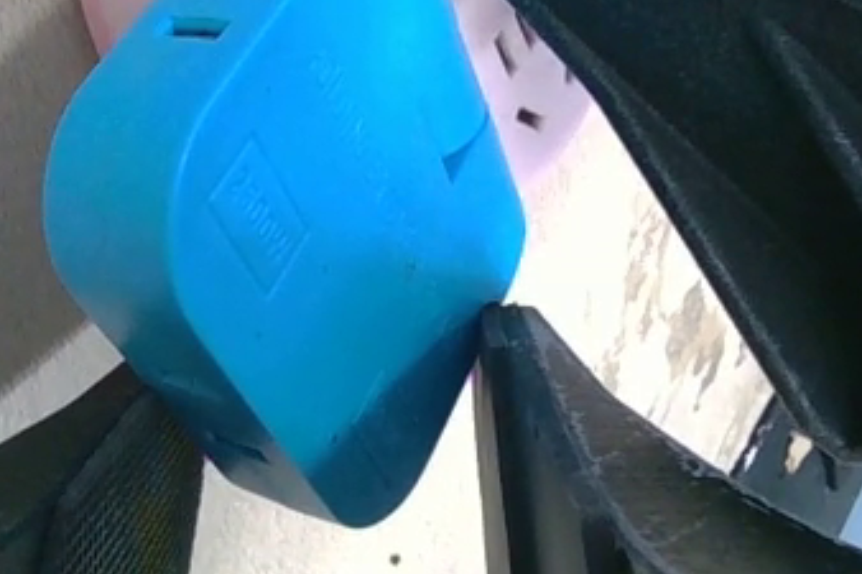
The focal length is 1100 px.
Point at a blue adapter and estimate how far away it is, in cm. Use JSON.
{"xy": [281, 192], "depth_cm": 10.4}
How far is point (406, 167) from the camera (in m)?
0.119
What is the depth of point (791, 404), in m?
0.124
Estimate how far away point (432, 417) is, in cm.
13.1
